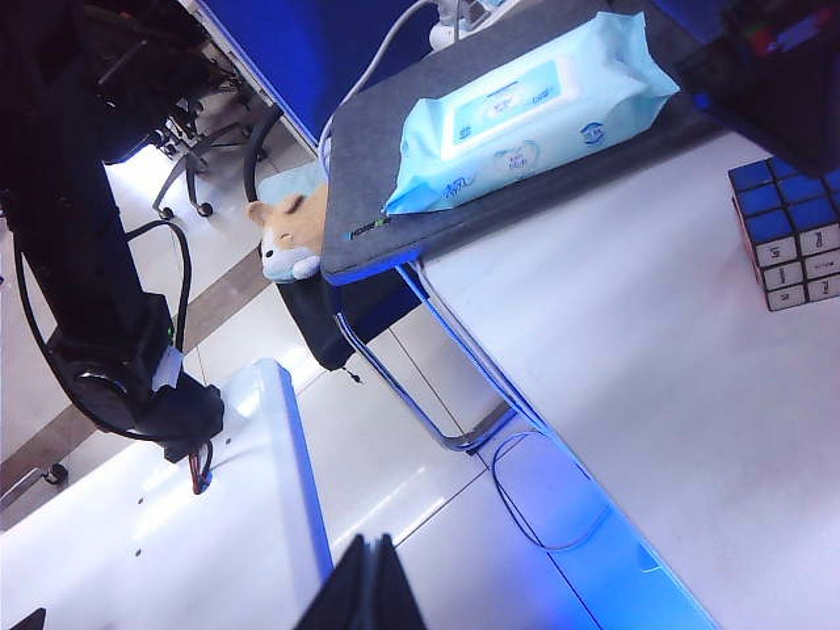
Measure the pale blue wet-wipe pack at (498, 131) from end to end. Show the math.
Real size ≈ 21.0 cm
Opposite edges: (398, 180), (651, 57)
Size in pixels = √((651 - 398)² + (180 - 57)²) = 281 px
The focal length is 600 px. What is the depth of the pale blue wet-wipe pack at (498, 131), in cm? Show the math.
Depth = focal length · real size / size in pixels = 600 · 21.0 / 281 = 44.8 cm
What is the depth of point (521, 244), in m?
0.47
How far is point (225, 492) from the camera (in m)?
0.47
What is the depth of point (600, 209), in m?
0.45
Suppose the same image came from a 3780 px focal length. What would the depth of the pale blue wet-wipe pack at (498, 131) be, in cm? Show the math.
Depth = focal length · real size / size in pixels = 3780 · 21.0 / 281 = 282.5 cm
